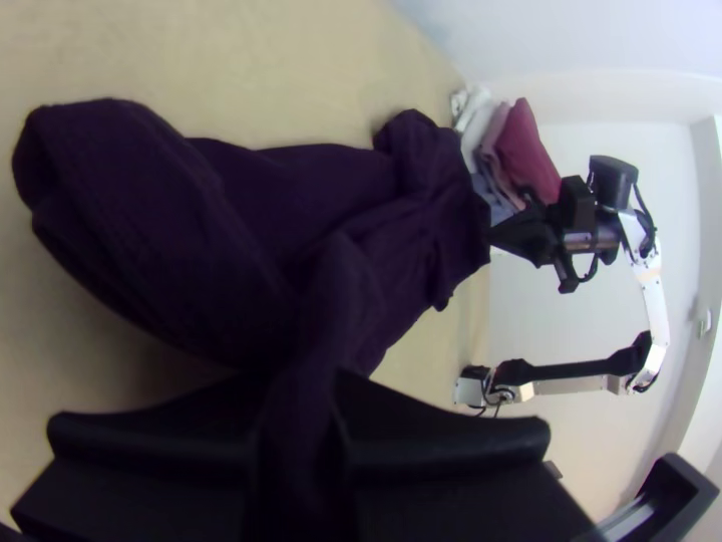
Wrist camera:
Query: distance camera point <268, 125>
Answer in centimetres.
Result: 22.2 cm
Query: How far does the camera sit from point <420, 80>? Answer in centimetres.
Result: 48.9 cm
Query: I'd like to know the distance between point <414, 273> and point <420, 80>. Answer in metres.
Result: 0.330 m
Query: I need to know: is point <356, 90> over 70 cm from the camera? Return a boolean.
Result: false
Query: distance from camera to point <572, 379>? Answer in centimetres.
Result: 53.5 cm
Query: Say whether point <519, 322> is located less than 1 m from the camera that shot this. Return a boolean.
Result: false
